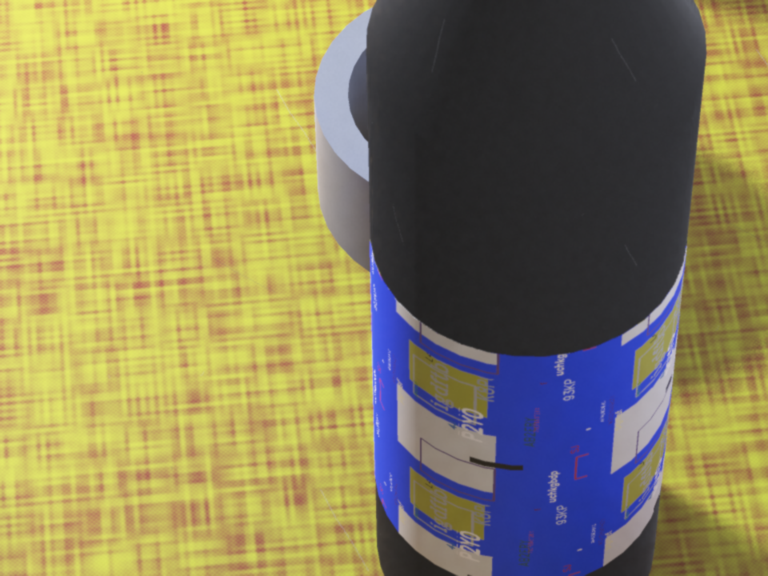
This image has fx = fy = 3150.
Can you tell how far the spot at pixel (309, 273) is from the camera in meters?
1.063
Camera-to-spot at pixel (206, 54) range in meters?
1.124
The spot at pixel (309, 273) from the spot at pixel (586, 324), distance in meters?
0.237
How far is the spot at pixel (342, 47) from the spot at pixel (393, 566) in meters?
0.190
